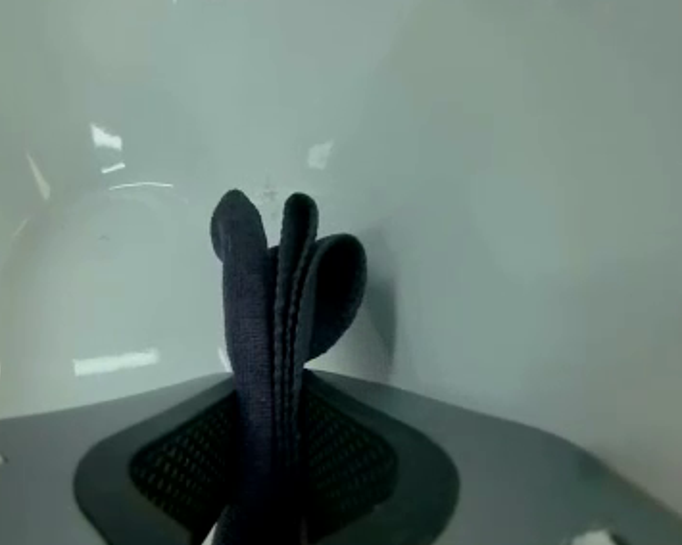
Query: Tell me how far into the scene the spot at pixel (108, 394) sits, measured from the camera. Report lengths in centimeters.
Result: 30.5 cm.
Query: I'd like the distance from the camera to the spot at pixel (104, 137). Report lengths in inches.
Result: 16.4 in.
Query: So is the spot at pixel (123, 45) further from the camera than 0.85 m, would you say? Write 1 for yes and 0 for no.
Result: 0
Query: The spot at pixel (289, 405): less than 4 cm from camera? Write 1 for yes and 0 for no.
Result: 0
